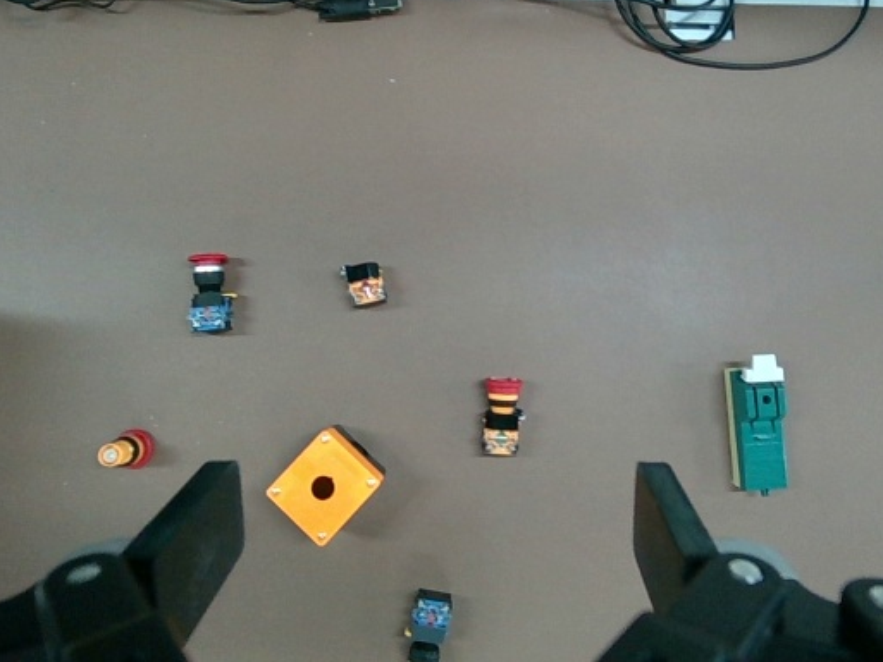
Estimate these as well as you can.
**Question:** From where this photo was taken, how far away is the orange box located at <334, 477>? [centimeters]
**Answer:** 60.9

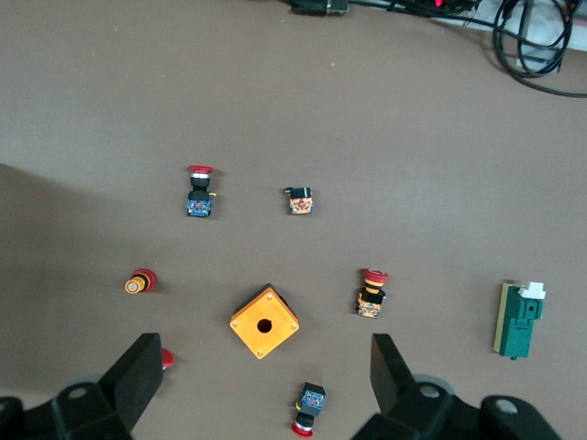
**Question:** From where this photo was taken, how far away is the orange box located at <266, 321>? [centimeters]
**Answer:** 53.8

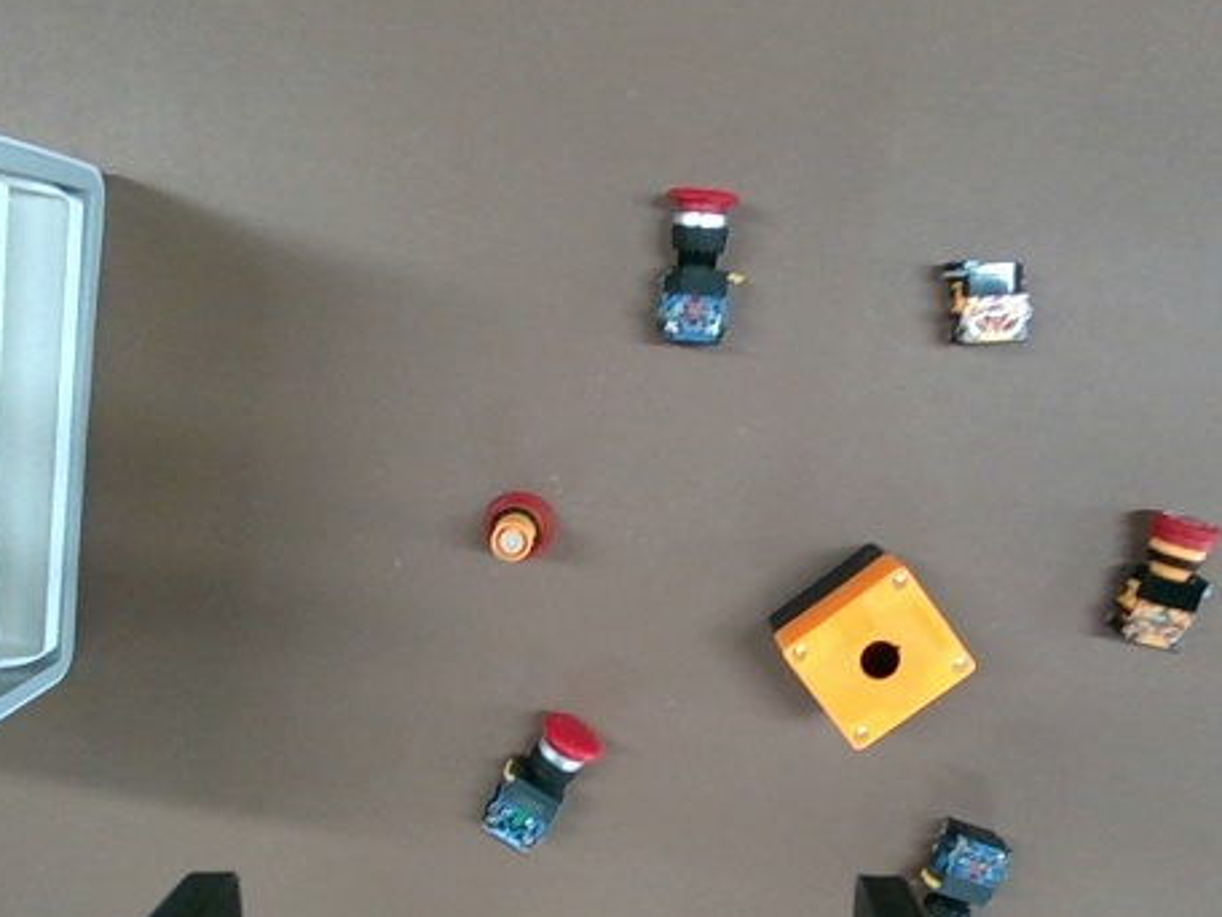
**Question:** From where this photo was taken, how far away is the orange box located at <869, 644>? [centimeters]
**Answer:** 55.1

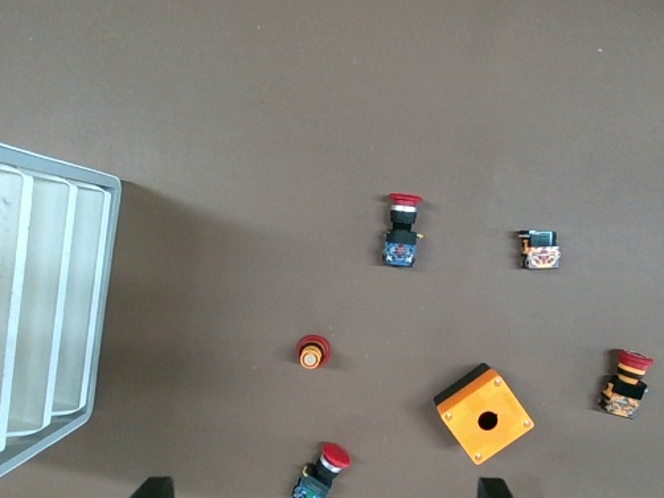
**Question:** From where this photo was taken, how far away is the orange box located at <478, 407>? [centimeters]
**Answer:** 55.4

